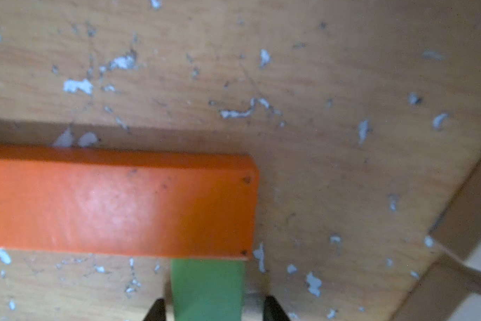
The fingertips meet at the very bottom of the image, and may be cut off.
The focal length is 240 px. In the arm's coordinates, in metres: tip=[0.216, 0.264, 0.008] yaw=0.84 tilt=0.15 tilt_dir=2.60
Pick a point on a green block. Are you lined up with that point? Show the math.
Green block: pixel (206, 281)
Spot straight below the gripper: (211, 310)
Offset right in the picture ≈ -0.001 m
Offset up in the picture ≈ 0.021 m
Picture right, in the arm's axes = (cos(yaw), sin(yaw)) = (cos(0.84), sin(0.84)) = (0.667, 0.745)
Picture up, in the arm's axes = (-sin(yaw), cos(yaw)) = (-0.745, 0.667)
Move = offset right · picture right + offset up · picture up = -0.001 · (0.667, 0.745) + 0.021 · (-0.745, 0.667) = (-0.016, 0.013) m
New position = tip + move = (0.216, 0.264) + (-0.016, 0.013) = (0.200, 0.277) m
Distance to move = √((-0.016)² + 0.013²) = 0.021 m
Lined up (within 0.02 m)? 0.021 ≥ 0.02, so no
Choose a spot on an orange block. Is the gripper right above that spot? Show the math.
Orange block: pixel (87, 201)
Spot straight below the gripper: (211, 310)
Offset right in the picture ≈ -0.036 m
Offset up in the picture ≈ 0.049 m
Picture right, in the arm's axes = (cos(yaw), sin(yaw)) = (cos(0.84), sin(0.84)) = (0.667, 0.745)
Picture up, in the arm's axes = (-sin(yaw), cos(yaw)) = (-0.745, 0.667)
Move = offset right · picture right + offset up · picture up = -0.036 · (0.667, 0.745) + 0.049 · (-0.745, 0.667) = (-0.061, 0.006) m
New position = tip + move = (0.216, 0.264) + (-0.061, 0.006) = (0.155, 0.270) m
Distance to move = √((-0.061)² + 0.006²) = 0.061 m
Lined up (within 0.02 m)? 0.061 ≥ 0.02, so no
